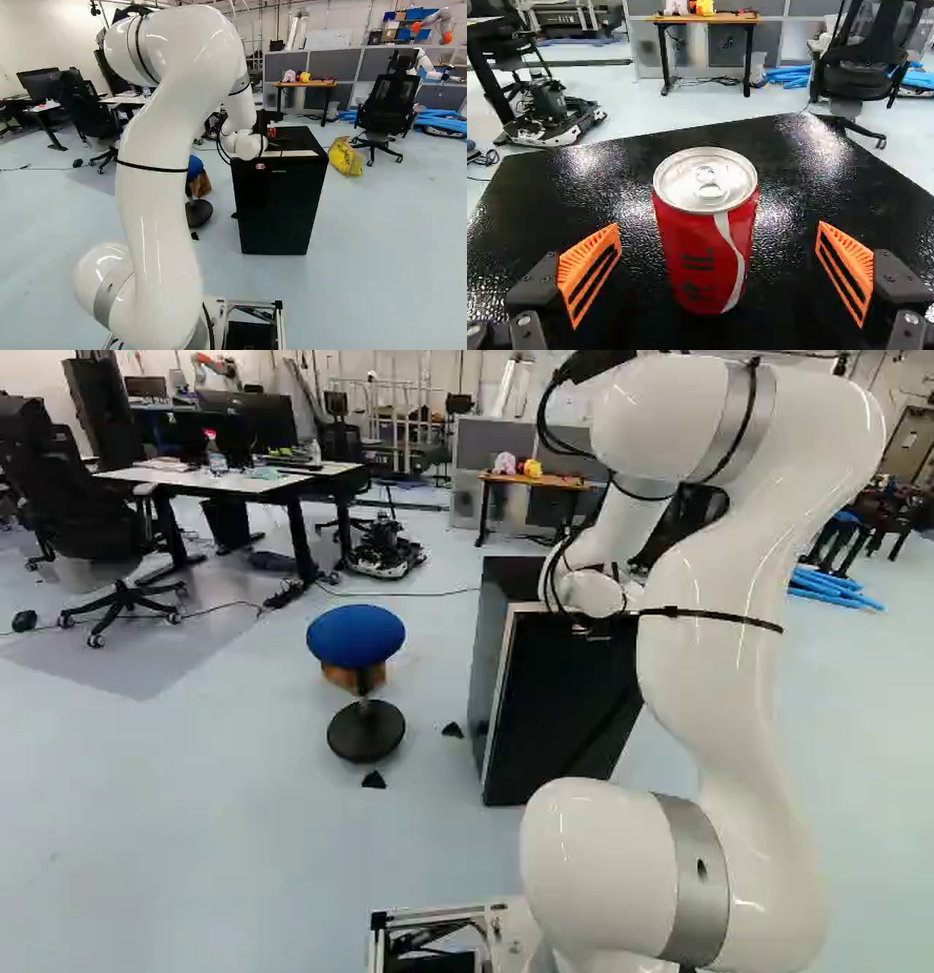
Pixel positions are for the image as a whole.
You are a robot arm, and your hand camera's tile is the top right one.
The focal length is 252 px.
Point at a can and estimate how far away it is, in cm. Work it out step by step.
Position in the image: (703, 239)
Edge pixels: (658, 230), (752, 230)
Apparent size = 752 − 658 = 94 px
Real size ≈ 4.9 cm
Distance from the camera = focal length × real size ÷ apparent size = 252 × 4.9 ÷ 94 = 13.1 cm
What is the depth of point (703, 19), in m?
2.09
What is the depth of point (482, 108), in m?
2.39
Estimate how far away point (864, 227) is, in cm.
23.8
